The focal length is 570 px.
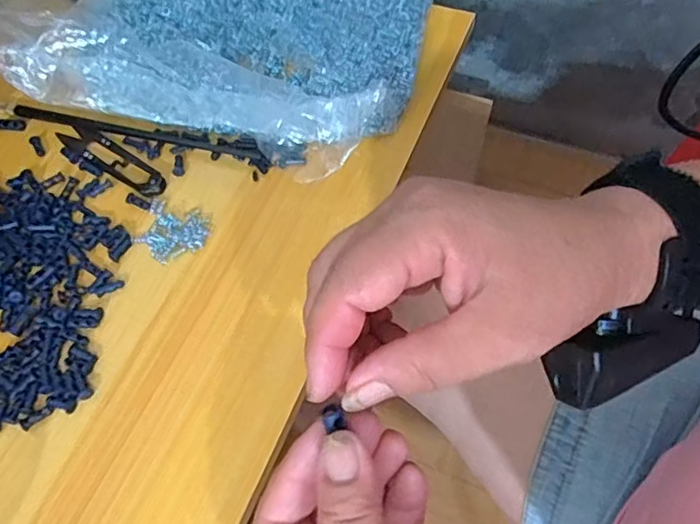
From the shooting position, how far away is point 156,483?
278mm

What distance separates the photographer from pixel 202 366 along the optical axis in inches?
12.10

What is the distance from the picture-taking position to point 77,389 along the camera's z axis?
29.9 centimetres

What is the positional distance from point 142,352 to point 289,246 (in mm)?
101

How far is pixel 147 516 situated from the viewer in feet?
0.887

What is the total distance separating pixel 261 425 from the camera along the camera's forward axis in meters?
0.293

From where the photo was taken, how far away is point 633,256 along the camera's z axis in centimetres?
19.5

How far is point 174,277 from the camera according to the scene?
332 mm

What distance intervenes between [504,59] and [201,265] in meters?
0.661

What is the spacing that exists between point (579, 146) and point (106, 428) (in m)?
0.839

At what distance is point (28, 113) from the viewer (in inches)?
15.57

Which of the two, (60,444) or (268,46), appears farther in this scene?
(268,46)

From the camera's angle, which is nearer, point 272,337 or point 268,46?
point 272,337

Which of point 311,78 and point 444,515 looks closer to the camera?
point 311,78

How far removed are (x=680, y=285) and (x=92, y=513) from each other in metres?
0.271

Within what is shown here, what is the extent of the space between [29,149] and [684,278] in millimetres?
387

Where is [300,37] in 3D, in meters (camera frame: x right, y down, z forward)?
(-0.036, -0.163, 0.404)

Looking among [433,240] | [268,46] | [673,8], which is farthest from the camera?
[673,8]

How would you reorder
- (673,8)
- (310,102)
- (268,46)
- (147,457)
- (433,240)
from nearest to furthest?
1. (433,240)
2. (147,457)
3. (310,102)
4. (268,46)
5. (673,8)

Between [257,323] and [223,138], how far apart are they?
135 mm

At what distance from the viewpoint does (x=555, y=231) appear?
189mm

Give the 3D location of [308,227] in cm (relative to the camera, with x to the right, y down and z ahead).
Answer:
(-2.5, -2.1, 34.4)

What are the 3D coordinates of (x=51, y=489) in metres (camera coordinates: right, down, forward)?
(-0.144, 0.109, 0.278)
